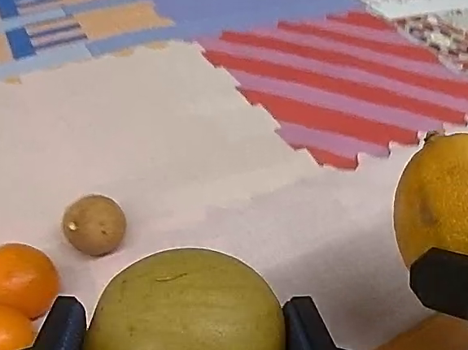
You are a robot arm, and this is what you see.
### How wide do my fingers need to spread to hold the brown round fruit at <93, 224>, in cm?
2.9cm

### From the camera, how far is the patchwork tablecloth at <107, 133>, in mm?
303mm

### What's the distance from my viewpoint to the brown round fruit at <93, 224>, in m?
0.221m

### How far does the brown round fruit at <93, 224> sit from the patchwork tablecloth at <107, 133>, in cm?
9.6cm

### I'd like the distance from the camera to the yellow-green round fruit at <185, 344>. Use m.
0.097m

